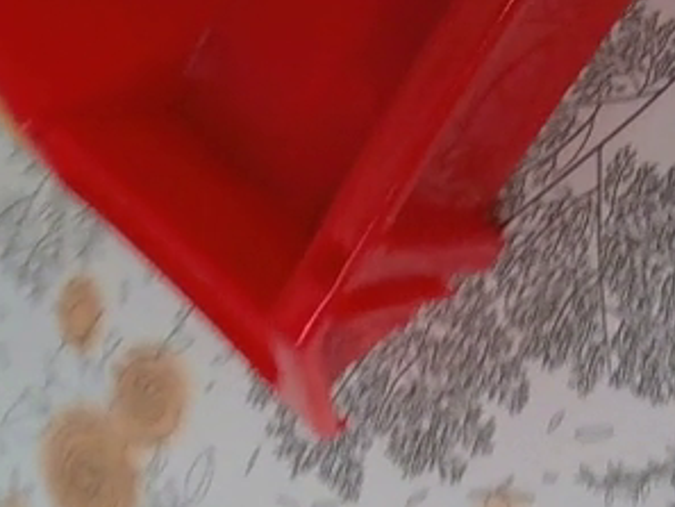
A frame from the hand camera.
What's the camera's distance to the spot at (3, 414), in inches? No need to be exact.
About 13 inches.
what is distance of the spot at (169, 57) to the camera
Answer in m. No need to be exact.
About 0.26 meters.
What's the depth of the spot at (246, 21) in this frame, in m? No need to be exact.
About 0.26 meters.
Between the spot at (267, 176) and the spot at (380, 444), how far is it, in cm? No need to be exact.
About 8 centimeters.
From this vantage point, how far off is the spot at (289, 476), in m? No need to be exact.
About 0.26 meters.
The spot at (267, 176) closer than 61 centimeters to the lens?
Yep.
